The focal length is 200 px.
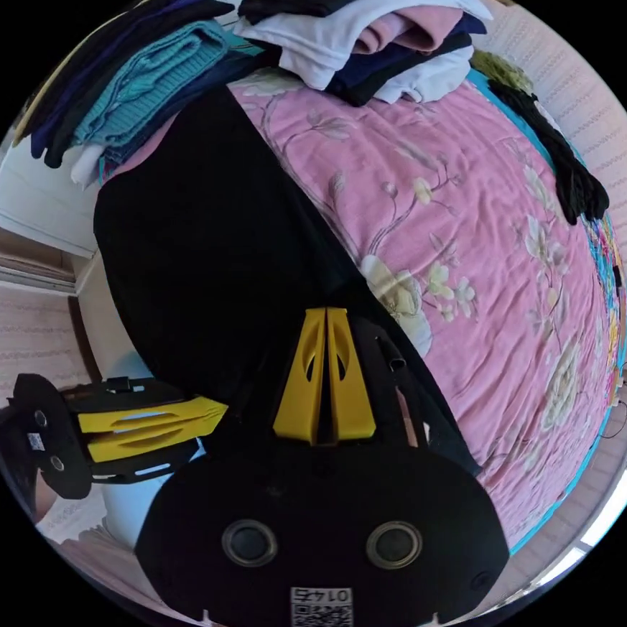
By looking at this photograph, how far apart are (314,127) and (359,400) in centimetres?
26.1

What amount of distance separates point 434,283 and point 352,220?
9.4 centimetres

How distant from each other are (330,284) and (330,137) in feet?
0.546

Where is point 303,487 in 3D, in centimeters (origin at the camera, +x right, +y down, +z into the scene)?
(-0.3, 4.4, 4.1)

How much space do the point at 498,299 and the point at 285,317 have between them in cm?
23.5

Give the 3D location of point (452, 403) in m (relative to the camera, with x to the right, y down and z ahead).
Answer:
(0.139, 0.093, 0.164)

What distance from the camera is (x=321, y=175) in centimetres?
16.4

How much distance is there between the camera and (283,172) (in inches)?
6.52

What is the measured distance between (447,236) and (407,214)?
4.9cm

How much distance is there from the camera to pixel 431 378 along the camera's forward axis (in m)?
0.158

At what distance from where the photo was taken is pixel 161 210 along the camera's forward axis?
0.163 m

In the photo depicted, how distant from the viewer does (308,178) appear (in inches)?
6.46

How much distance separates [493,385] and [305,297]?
23.4cm

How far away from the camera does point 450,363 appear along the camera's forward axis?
163 millimetres

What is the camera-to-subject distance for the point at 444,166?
169 millimetres

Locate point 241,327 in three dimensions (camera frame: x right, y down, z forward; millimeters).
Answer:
(-60, 12, 162)

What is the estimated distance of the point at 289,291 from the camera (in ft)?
0.535

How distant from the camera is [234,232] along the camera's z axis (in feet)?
0.541
